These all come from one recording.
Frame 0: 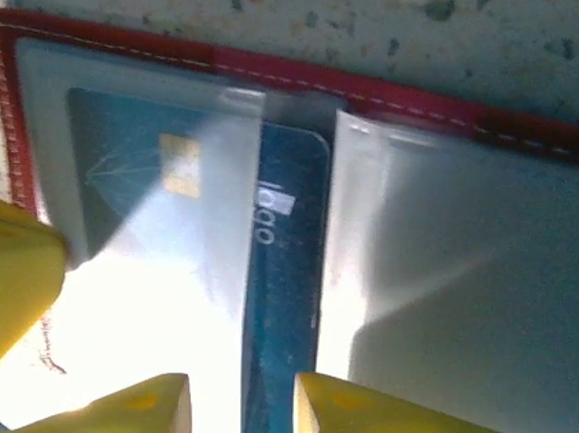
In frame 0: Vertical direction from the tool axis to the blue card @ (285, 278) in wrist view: Up.
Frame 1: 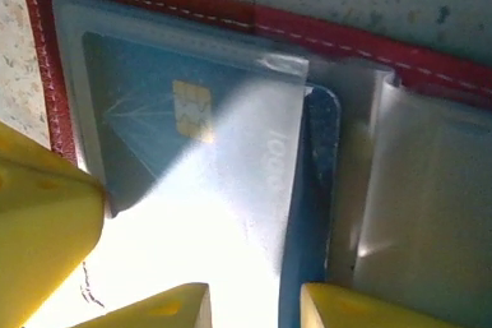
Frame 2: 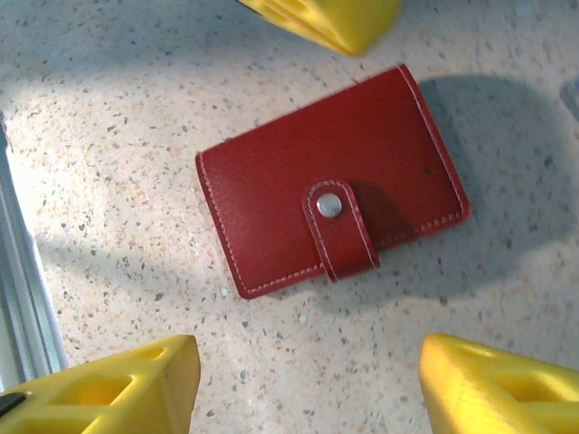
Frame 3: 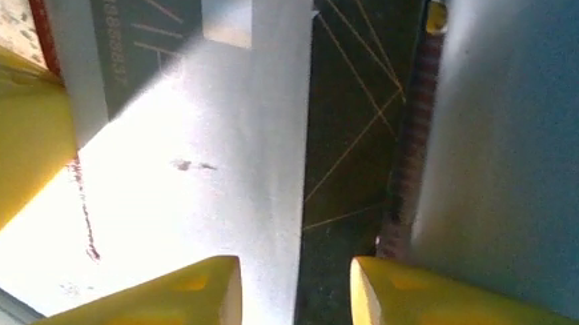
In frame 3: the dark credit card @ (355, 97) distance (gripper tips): 38 mm.
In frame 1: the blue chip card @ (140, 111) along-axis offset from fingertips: 21 mm.
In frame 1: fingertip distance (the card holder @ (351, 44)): 52 mm.
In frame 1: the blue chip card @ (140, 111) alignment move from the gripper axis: 23 mm to the left, then 30 mm up.
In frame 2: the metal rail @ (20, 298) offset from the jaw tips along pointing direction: 98 mm.
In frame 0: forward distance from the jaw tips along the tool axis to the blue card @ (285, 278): 8 mm.
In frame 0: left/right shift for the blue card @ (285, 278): 7 mm to the right.
